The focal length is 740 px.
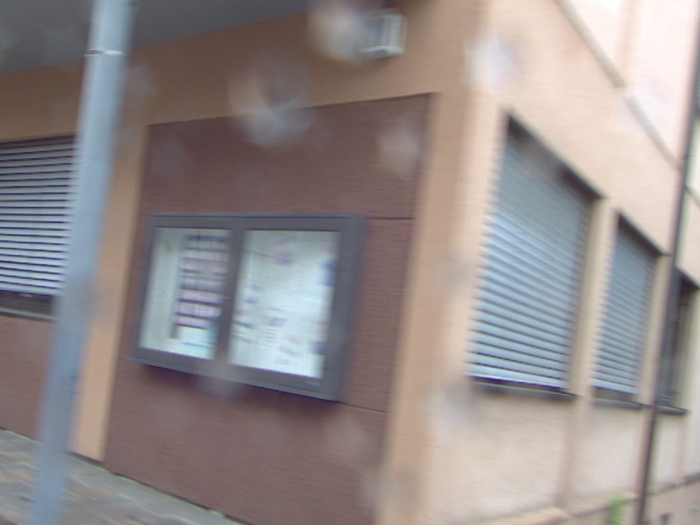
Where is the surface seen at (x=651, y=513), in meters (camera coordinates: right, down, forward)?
(3.73, 3.04, 9.55)

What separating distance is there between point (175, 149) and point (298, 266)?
65.6 inches

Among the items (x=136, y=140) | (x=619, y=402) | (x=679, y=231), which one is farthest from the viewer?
(x=679, y=231)

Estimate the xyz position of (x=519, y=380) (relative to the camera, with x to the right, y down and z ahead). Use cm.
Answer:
(128, 88, 581)

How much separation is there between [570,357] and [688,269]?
433cm

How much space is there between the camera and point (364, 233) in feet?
16.5

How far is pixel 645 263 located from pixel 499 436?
4490 millimetres

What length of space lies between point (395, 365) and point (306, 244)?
1.14 metres

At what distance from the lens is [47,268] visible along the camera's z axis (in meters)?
7.15

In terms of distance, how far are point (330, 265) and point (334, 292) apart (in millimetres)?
382

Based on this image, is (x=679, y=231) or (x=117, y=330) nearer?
(x=117, y=330)

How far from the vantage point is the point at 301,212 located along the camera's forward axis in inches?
211

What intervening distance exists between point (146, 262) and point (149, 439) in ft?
4.59

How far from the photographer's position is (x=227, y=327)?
5.33 meters

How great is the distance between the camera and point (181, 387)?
572cm

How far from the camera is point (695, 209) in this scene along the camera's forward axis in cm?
1050

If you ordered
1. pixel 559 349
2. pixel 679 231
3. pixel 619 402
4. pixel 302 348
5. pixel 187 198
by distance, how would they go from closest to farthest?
pixel 302 348 < pixel 187 198 < pixel 559 349 < pixel 619 402 < pixel 679 231

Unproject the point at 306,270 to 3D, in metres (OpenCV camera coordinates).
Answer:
(-0.32, 0.06, 5.35)

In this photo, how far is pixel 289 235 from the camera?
5446 millimetres

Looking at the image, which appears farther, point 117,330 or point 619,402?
point 619,402

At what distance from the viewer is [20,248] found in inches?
292

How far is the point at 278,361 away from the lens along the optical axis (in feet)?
17.5

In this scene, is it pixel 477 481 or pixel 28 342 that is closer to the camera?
pixel 477 481
